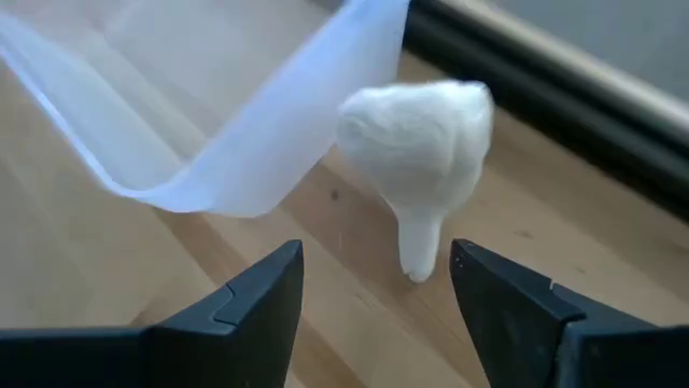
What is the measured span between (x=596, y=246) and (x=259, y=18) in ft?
0.633

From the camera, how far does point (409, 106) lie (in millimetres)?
104

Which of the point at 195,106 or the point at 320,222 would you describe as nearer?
the point at 320,222

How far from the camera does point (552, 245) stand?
0.438ft

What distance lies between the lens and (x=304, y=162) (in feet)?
0.482

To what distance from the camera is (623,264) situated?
12.7 centimetres

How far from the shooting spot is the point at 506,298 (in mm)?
75

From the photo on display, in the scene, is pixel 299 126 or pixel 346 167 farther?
pixel 346 167

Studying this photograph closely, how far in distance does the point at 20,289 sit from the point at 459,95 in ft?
0.709

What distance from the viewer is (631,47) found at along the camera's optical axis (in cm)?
14.5

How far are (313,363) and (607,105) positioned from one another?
0.149m

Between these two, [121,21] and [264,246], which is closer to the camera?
[264,246]

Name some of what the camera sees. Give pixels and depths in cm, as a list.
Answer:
- garlic bulb [419,146]: 10.4 cm

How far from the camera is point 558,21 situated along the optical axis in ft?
0.502

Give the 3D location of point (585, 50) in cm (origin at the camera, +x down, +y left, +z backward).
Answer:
(-6.1, -9.8, -14.6)

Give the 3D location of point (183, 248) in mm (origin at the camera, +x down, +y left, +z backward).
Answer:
(24, 77, -160)

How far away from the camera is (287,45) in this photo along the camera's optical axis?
18.1 centimetres

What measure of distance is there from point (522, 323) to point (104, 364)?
0.228 feet
